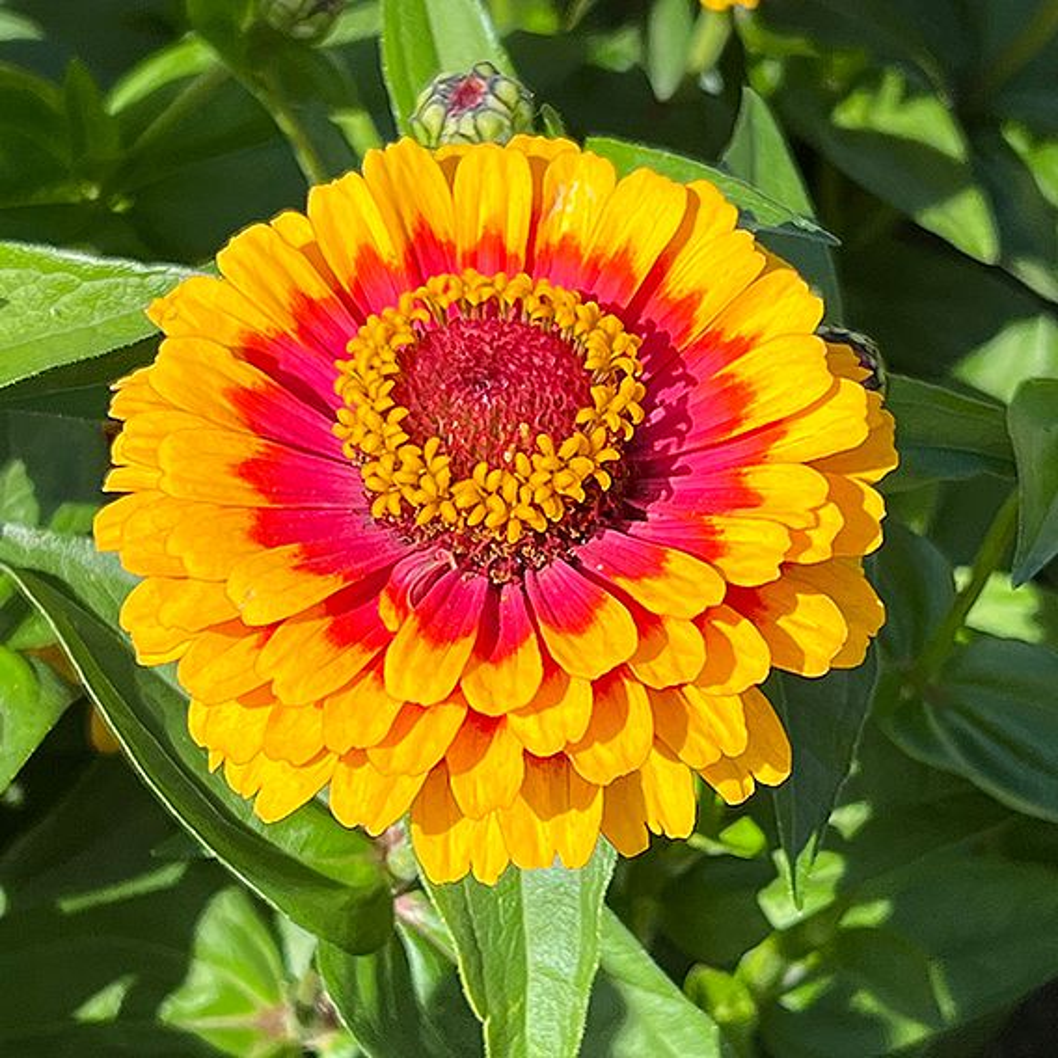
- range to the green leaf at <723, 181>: 21.9 cm.
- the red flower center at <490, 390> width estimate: 1.6 cm.
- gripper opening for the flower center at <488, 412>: 2.5 cm.
